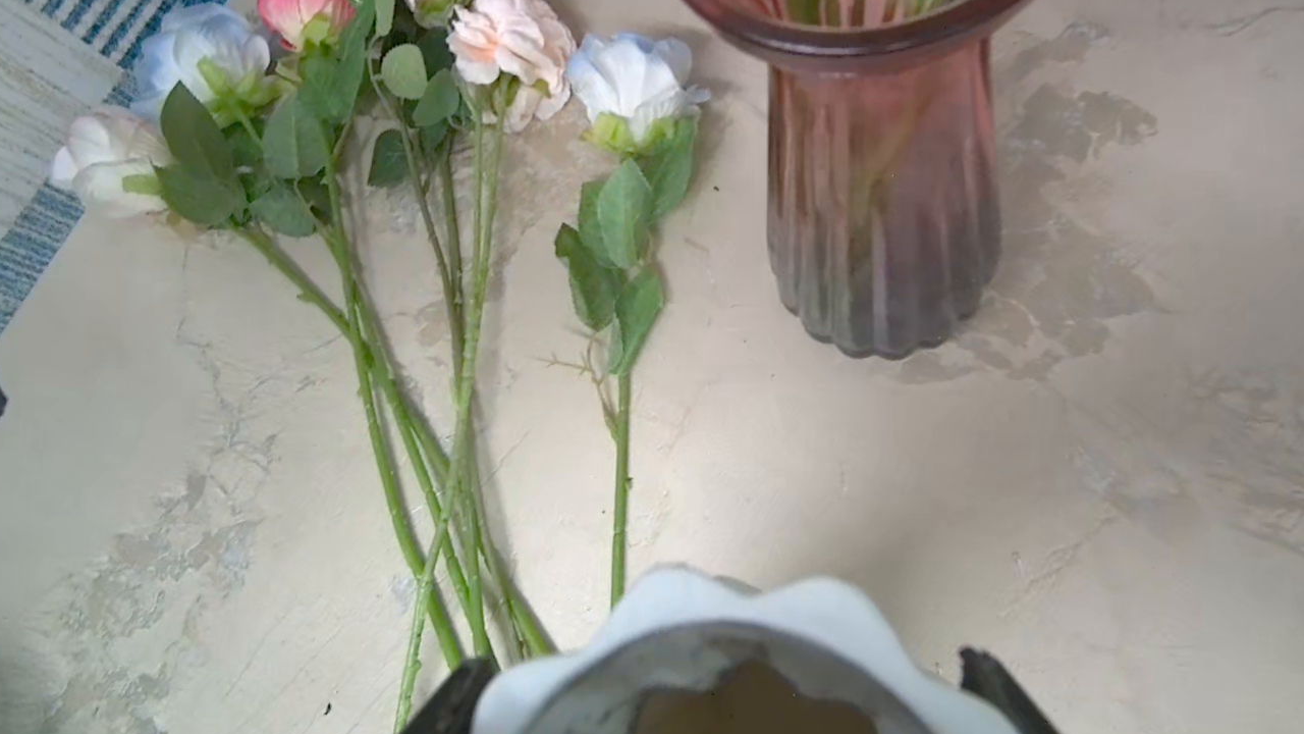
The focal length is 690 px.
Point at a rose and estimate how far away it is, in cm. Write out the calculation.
Position in the image: (107, 164)
Endpoints: (97, 208), (141, 118)
Size in the image = sqrt((141 - 97)^2 + (208 - 118)^2) = 100 px
Actual size: about 5.8 cm
Distance from the camera = focal length * actual size / size in the image = 690 * 5.8 / 100 = 40.0 cm
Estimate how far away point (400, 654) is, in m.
0.335
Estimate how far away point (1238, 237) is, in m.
0.309
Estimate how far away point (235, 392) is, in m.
0.407
